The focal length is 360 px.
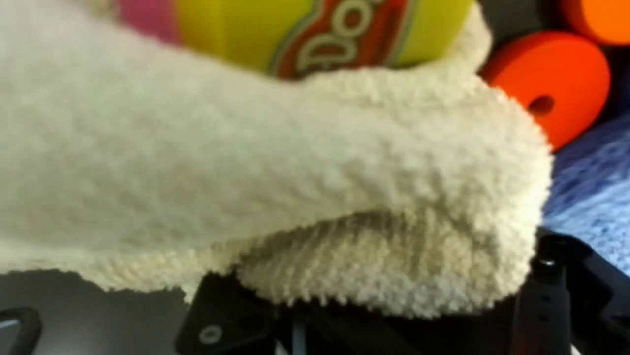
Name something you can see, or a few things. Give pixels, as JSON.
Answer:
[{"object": "Play-Doh tub", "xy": [374, 29]}, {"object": "orange-red disc", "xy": [551, 84]}]

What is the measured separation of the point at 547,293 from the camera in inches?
3.48

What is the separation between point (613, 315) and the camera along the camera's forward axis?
0.298ft
